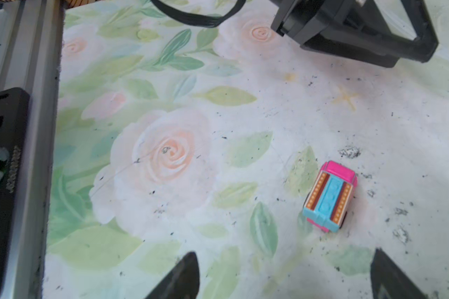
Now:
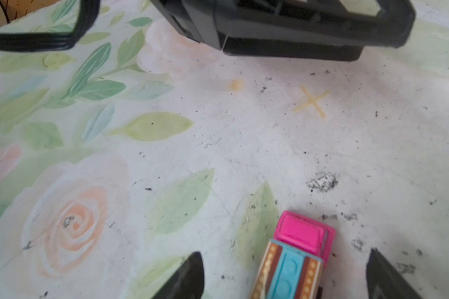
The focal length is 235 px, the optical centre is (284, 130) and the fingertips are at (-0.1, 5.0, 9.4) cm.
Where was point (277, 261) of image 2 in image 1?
[326, 181]
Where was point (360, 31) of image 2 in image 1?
[402, 47]
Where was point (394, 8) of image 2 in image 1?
[425, 37]
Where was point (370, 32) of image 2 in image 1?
[408, 49]
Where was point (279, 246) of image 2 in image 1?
[327, 174]
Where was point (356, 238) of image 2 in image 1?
[370, 189]
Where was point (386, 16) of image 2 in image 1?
[420, 41]
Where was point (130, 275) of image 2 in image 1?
[213, 189]
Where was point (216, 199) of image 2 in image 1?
[274, 151]
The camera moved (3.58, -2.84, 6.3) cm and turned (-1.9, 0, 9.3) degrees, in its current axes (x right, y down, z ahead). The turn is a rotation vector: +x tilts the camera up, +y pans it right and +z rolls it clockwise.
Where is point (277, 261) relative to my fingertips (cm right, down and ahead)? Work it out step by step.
Match in image 1: (326, 181)
Lens distortion: small
With the camera's turn undone = (326, 181) rotated by (1.9, 0, -9.3) degrees = (333, 166)
Disparity in y = 166 - 261 = -95 px
Pixels from centre = 166 - 130 = 36 px
Depth = (focal length * move down - pixels from centre * move ahead) / disparity = (235 * (-2.84) - 36 * 6.3) / (-95) = (-667.4 - 226.8) / (-95) = -894.2 / (-95) = 9.4 cm
Right of the camera: about -0.3 cm
Down from the camera: about 4.9 cm
Offset = (right, down, depth) - fingertips = (-0.3, 4.9, 9.4) - (-0.1, 5.0, 9.4) = (-0.2, -0.1, 0.0) cm
Between the fingers? yes
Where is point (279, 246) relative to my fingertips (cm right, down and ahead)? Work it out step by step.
Match in image 1: (327, 174)
Lens distortion: small
With the camera's turn undone = (327, 174) rotated by (1.9, 0, -9.3) degrees = (333, 159)
Disparity in y = 159 - 246 = -87 px
Pixels from centre = 159 - 130 = 29 px
Depth = (focal length * move down - pixels from centre * move ahead) / disparity = (235 * (-2.84) - 29 * 6.3) / (-87) = (-667.4 - 182.7) / (-87) = -850.1 / (-87) = 9.8 cm
Right of the camera: about -0.2 cm
Down from the camera: about 4.5 cm
Offset = (right, down, depth) - fingertips = (-0.2, 4.5, 9.8) - (-0.1, 5.0, 9.4) = (-0.1, -0.5, 0.4) cm
Between the fingers? maybe
